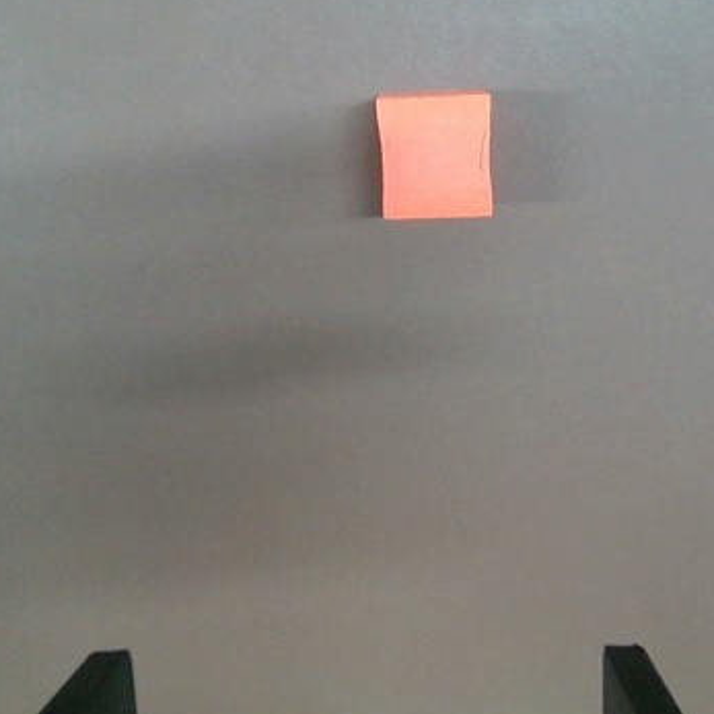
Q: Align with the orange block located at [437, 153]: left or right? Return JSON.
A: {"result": "right"}
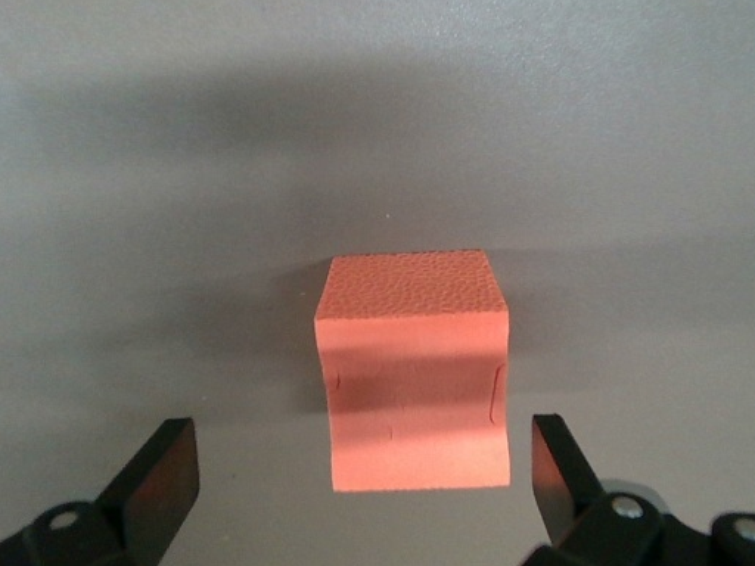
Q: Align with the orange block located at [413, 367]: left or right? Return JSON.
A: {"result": "right"}
